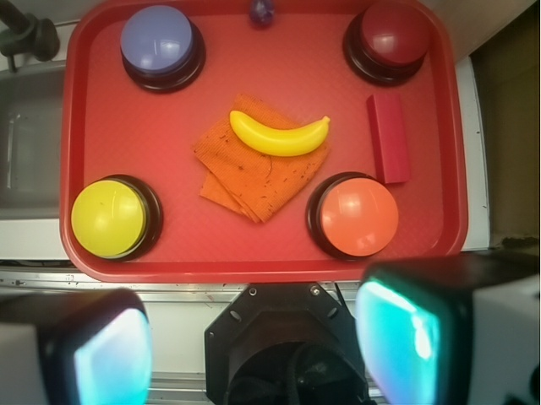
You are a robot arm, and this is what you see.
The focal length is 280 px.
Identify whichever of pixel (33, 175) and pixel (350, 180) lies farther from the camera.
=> pixel (33, 175)
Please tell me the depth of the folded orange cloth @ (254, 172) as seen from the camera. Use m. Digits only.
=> 0.283
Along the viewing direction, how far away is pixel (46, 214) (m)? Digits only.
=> 0.302
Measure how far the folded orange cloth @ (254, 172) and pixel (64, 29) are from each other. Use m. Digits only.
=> 0.289
